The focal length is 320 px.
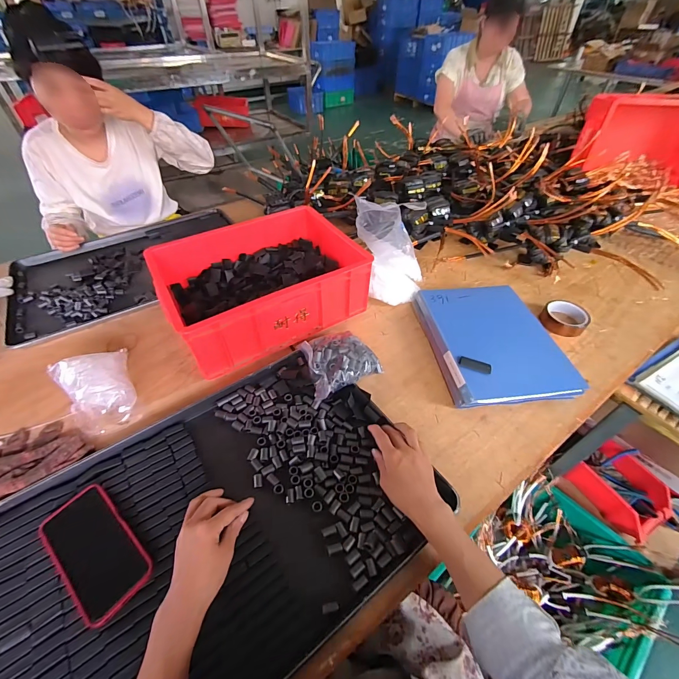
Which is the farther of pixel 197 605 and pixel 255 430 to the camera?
pixel 255 430

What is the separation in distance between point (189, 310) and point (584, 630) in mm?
1235

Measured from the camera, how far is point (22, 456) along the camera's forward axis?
51.4 centimetres

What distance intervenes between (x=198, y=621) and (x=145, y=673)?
5.5 cm

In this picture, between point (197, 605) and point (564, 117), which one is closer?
point (197, 605)

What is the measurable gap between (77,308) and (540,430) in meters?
1.000

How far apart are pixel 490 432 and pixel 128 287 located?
34.92 inches

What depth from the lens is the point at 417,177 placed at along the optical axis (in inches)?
42.36

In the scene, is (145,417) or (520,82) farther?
(520,82)

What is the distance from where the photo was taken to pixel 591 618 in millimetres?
831

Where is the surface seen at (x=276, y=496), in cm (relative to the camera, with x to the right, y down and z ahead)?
(-9.5, 23.4, 48.5)

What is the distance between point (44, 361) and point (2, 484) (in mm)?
286

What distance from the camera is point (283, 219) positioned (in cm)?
83.0

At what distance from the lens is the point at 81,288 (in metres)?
0.809

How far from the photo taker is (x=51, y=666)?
0.357 m

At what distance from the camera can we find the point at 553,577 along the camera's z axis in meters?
0.931

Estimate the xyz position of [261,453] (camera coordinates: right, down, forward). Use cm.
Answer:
(-12.7, 18.5, 52.6)

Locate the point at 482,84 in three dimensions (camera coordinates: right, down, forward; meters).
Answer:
(0.758, -1.349, 1.717)

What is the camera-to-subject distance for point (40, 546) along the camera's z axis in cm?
43.4

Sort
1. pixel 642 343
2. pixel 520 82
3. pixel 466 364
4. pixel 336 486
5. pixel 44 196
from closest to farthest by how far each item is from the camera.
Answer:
pixel 336 486 → pixel 466 364 → pixel 642 343 → pixel 44 196 → pixel 520 82

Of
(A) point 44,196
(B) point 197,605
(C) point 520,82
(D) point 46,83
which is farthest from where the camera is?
(C) point 520,82

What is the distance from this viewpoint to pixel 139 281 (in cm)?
84.2

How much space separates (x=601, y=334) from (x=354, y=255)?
0.587 meters
